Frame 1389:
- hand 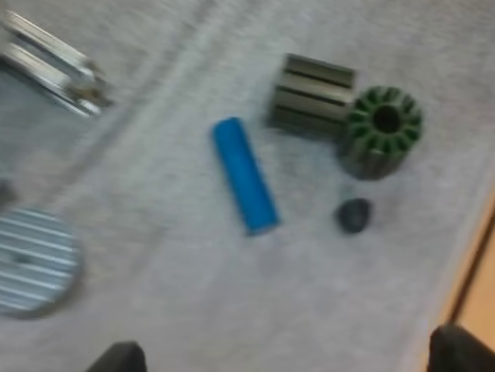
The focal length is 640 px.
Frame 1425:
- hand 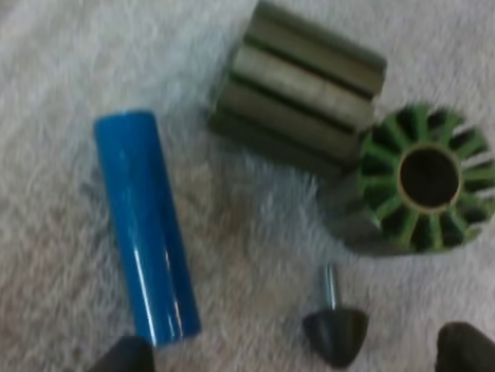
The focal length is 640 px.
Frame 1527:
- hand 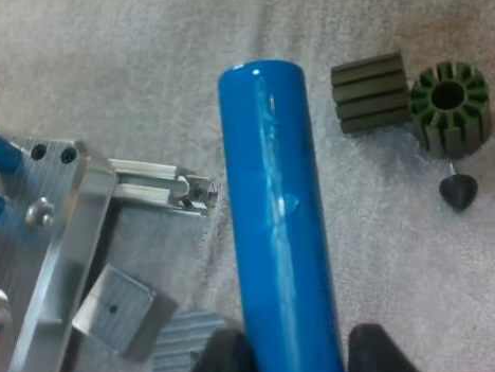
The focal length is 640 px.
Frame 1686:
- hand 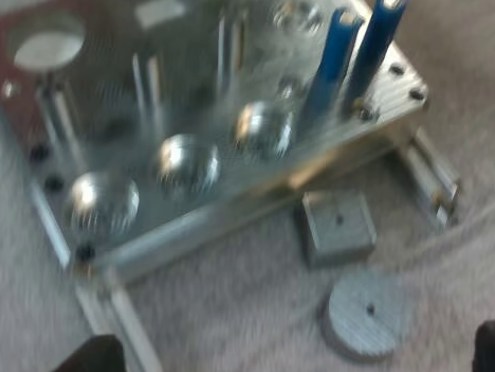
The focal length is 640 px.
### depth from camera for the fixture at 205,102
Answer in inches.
15.8

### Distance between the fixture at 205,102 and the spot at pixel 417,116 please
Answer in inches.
5.4

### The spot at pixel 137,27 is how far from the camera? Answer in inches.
16.7

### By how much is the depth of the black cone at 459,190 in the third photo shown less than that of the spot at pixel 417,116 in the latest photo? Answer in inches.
3.1

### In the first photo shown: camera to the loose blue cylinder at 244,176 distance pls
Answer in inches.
13.4

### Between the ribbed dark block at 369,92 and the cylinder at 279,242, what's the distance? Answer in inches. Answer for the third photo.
10.6

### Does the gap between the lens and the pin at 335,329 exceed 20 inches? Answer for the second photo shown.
no

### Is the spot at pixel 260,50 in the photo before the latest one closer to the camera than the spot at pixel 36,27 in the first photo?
no

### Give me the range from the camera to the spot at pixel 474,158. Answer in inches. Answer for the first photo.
14.6

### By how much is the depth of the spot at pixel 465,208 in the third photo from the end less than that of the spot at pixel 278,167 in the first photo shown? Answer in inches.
7.4

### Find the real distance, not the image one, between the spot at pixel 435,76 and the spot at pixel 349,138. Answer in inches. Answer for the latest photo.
5.5

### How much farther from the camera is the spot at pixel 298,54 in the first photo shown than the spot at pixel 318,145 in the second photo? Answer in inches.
8.2

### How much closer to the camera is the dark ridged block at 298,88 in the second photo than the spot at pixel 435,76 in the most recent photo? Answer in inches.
12.5

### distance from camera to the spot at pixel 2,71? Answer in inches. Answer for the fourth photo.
15.8

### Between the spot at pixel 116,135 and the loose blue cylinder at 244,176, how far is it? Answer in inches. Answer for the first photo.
3.0

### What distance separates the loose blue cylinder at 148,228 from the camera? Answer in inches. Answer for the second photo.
7.1

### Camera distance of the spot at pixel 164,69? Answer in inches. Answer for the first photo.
14.8

